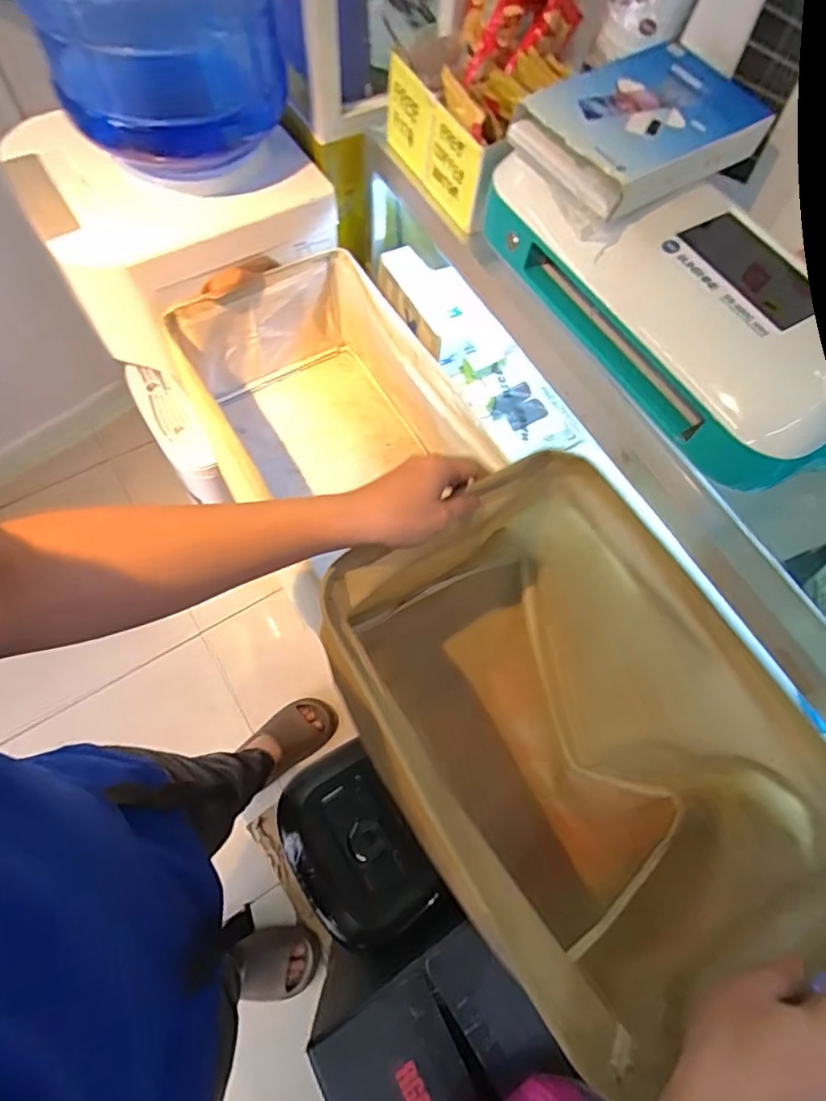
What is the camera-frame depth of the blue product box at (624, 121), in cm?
50.4
